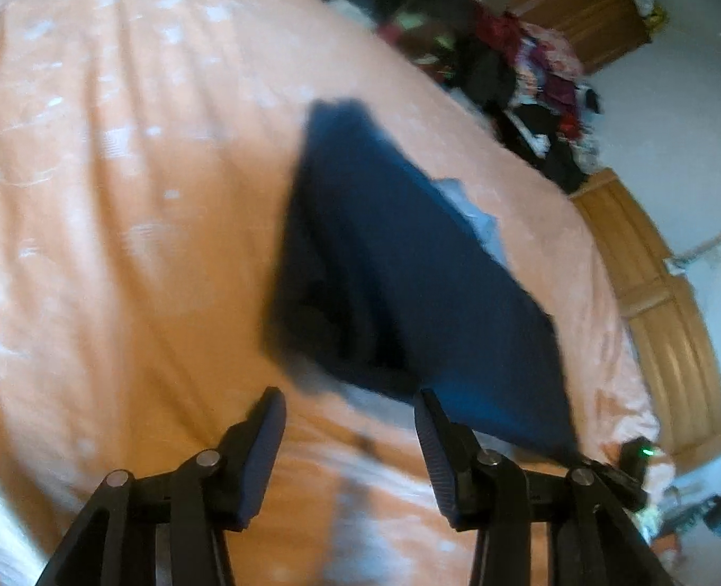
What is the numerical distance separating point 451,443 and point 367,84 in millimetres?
472

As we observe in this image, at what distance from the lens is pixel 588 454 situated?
0.44 metres

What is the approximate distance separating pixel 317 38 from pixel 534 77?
1393mm

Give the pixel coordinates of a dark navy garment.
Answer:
(400, 277)

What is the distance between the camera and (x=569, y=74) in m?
1.15

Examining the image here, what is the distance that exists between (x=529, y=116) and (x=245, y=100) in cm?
147.3

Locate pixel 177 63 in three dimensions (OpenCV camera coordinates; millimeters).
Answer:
(-125, -162, 158)

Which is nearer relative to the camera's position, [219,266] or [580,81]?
[219,266]

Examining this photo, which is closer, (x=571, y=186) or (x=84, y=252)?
(x=84, y=252)

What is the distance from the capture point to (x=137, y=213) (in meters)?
0.11

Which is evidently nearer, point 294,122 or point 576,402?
point 294,122

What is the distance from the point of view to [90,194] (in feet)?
0.30

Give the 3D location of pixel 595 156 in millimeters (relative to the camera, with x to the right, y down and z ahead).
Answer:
(1175, -702, 1222)

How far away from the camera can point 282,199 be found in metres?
0.17

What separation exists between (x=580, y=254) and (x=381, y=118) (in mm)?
882

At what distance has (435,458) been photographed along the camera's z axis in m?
0.09

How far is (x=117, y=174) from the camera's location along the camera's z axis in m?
0.10

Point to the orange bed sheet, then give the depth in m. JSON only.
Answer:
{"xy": [92, 224], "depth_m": 0.090}

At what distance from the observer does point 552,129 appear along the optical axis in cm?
120.4
